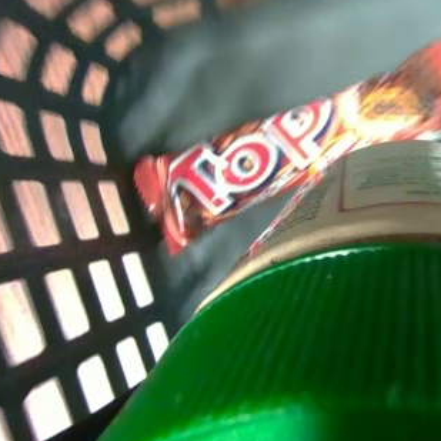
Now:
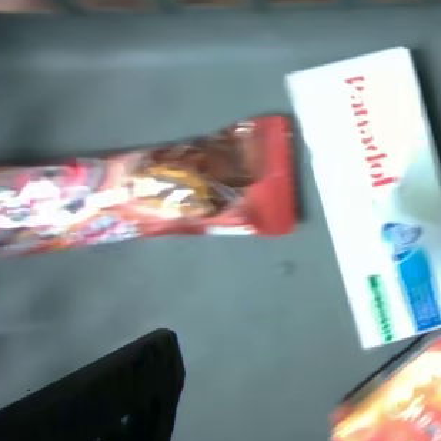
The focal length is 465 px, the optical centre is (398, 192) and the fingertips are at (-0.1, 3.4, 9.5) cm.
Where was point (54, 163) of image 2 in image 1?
[297, 107]
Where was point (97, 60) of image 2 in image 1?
[297, 30]
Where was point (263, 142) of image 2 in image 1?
out of view
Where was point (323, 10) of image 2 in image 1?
out of view
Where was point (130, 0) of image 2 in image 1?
out of view
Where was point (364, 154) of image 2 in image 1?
out of view
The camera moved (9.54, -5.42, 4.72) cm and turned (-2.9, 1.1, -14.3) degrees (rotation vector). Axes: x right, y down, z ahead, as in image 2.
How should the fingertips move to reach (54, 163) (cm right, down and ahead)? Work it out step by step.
In image 1: (297, 107)
Lens distortion: small
Corrected for the turn = (297, 107) rotated by (2.9, -1.1, 14.3) degrees = (314, 58)
Disparity in x = 314 - 54 = 260 px
Pixels from centre = 314 - 398 = -84 px
Depth = (focal length × move right - pixels from centre × move ahead) / disparity = (465 × 9.54 - (-84) × 4.72) / 260 = (4436.1 - (-396.48)) / 260 = 4832.58 / 260 = 18.6 cm
Right of the camera = (x - centre x) × depth / focal length = (54 - 398) × 18.6 / 465 = -13.8 cm
Down from the camera = (y - centre y) × depth / focal length = (163 - 192) × 18.6 / 465 = -1.2 cm
From the fingertips = (right, down, depth) - fingertips = (-13.8, -1.2, 18.6) - (-0.1, 3.4, 9.5) = (-13.7, -4.6, 9.1) cm
Is that point where the fingertips would close? no
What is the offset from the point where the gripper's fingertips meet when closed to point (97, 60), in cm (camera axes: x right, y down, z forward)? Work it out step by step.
In image 1: (297, 30)
Lens distortion: small
Corrected for the turn = (297, 30) rotated by (2.9, -1.1, 14.3) degrees = (333, -19)
Disparity in x = 333 - 97 = 236 px
Pixels from centre = 333 - 398 = -65 px
Depth = (focal length × move right - pixels from centre × move ahead) / disparity = (465 × 9.54 - (-65) × 4.72) / 236 = (4436.1 - (-306.8)) / 236 = 4742.9 / 236 = 20.1 cm
Right of the camera ≈ -13.2 cm
Down from the camera ≈ -5.8 cm
From the fingertips = (right, down, depth) - fingertips = (-13.2, -5.8, 20.1) - (-0.1, 3.4, 9.5) = (-13.1, -9.2, 10.6) cm
Is that point where the fingertips would close? no
